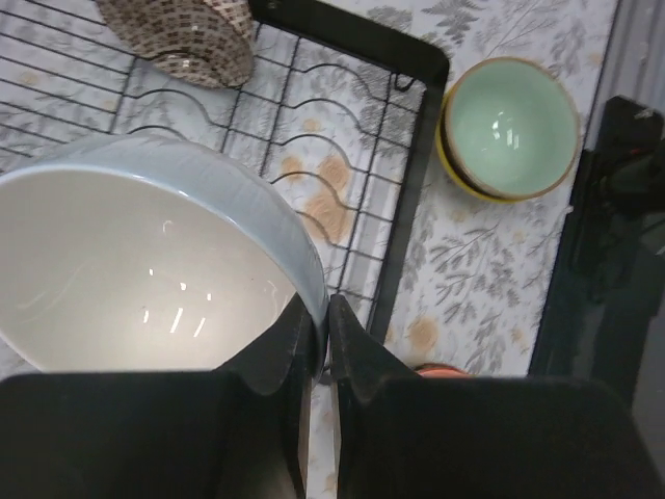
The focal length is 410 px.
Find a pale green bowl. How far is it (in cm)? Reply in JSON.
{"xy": [509, 114], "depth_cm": 36.6}
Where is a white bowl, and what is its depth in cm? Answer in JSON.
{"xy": [151, 255], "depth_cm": 17.0}
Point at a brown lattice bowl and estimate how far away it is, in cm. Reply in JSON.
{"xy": [197, 41], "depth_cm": 29.8}
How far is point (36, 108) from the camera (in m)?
0.345
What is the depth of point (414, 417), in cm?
3.5
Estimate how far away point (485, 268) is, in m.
0.399
